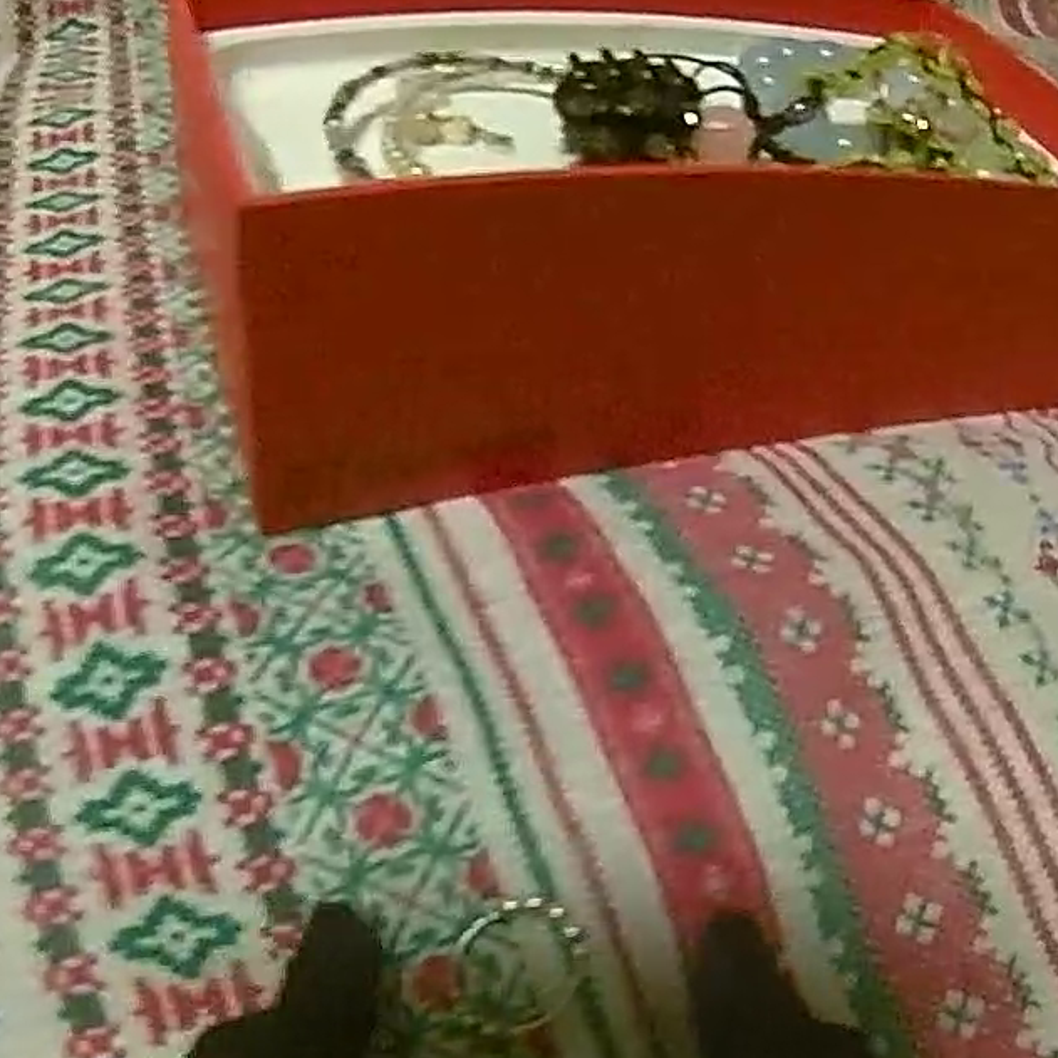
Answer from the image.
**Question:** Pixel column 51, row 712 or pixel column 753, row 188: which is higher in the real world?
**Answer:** pixel column 753, row 188

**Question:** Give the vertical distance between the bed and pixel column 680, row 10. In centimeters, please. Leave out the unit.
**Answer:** 3.8

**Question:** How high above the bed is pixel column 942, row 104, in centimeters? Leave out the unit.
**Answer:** 4.4

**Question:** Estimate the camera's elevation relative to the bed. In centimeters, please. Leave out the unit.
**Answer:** 11.7

